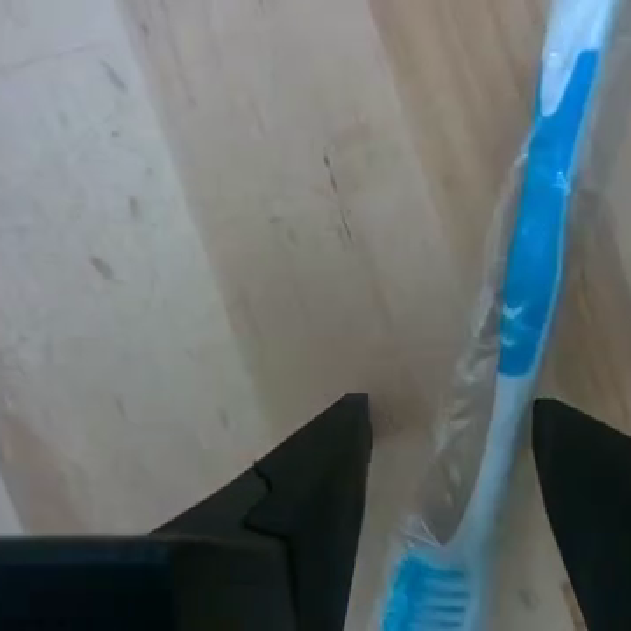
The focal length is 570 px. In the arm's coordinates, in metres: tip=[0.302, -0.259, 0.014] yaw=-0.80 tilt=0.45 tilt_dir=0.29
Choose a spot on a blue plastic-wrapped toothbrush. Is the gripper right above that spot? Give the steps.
Blue plastic-wrapped toothbrush: at (526, 300)
Spot straight below the gripper: (448, 417)
Error right in the picture ~ 0.013 m
Error up in the picture ~ 0.022 m
Picture right, in the arm's axes = (cos(yaw), sin(yaw)) = (cos(-0.80), sin(-0.80)) = (0.697, -0.717)
Picture up, in the arm's axes = (-sin(yaw), cos(yaw)) = (0.717, 0.697)
Move = error right * picture right + error up * picture up = 0.013 * (0.697, -0.717) + 0.022 * (0.717, 0.697) = (0.025, 0.006) m
New position = tip + move = (0.302, -0.259) + (0.025, 0.006) = (0.327, -0.253) m
Length of the move = sqrt(0.025**2 + 0.006**2) = 0.026 m
Lined up (within 0.02 m)? 0.026 >= 0.02, so no
